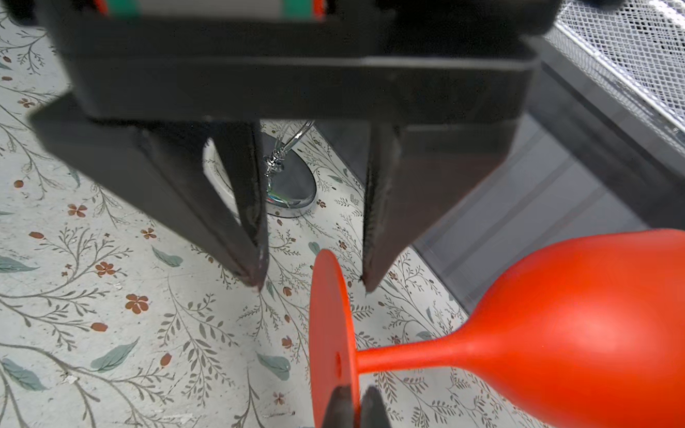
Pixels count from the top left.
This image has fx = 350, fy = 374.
[request] Estimate how far from the lens pixel 620,361 is. I need it in cm.
[reply] 11.2
[request] Pixel 347,395 is less than 15 cm from camera, true? True or false?
[reply] True
[request] Of pixel 293,181 and pixel 610,259, is the latter farther from the camera? True or false?
[reply] False
[request] Could you estimate how far pixel 303,398 is from the camera? I need it in cm.
[reply] 30.6
[request] Could you tell me how far apart pixel 623,247 and pixel 293,181 really are? I need it in cm.
[reply] 40.4
[request] Please tell me the depth of pixel 144,306 as seen from the camera. I need it in cm.
[reply] 28.0
[request] What depth does the camera see pixel 623,247 at? I need it in cm.
[reply] 12.8
